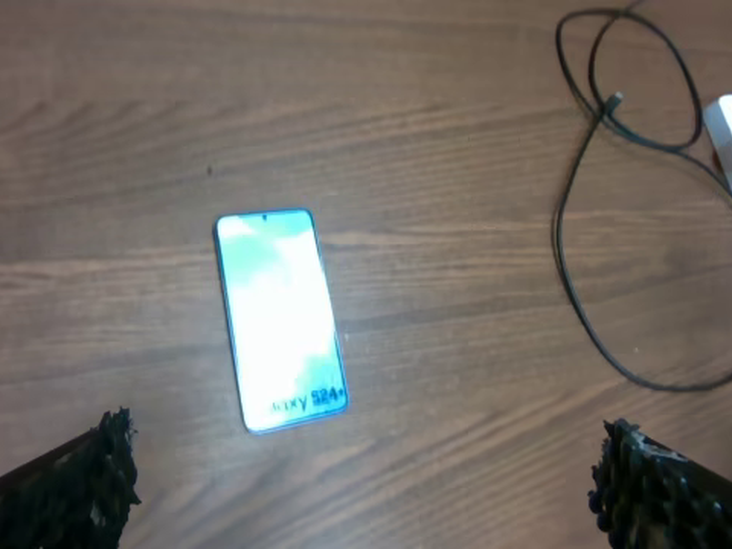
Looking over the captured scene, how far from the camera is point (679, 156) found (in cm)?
55.8

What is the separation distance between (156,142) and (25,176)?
0.09m

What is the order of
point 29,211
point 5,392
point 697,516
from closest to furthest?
point 697,516 → point 5,392 → point 29,211

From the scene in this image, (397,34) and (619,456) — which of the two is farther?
(397,34)

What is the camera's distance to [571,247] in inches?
18.68

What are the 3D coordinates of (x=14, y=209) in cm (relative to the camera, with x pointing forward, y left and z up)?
(33.8, 23.9, 4.4)

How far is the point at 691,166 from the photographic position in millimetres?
559

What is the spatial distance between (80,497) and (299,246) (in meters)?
0.31

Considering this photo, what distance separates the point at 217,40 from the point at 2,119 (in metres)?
0.17

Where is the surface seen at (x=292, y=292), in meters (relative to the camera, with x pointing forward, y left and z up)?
(0.374, 0.055, -0.013)

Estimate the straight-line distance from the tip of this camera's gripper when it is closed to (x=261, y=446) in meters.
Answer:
0.28

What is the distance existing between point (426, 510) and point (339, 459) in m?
0.08

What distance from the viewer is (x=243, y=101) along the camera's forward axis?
0.41 meters

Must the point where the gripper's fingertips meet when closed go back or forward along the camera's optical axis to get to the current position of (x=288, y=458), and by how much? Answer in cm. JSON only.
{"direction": "forward", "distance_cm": 25.4}

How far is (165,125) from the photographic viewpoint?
1.262 feet

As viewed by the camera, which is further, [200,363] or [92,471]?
[200,363]

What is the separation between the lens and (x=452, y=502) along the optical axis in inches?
14.80

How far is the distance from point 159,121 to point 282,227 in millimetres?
127

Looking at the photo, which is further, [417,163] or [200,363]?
[417,163]

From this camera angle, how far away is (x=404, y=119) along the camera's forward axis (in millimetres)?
455

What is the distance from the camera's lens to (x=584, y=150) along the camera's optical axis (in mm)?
506

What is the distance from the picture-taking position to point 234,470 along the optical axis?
13.24 inches

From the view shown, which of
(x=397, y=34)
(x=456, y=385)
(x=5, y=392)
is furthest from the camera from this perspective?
(x=397, y=34)

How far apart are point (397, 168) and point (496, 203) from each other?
101 mm

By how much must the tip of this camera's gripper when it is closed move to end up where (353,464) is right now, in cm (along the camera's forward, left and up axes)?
(26.6, 1.0, -10.5)

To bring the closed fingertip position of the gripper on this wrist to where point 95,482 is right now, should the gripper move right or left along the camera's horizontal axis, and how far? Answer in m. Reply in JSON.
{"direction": "left", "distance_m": 0.046}

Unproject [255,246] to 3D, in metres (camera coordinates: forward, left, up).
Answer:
(0.374, 0.083, 0.021)
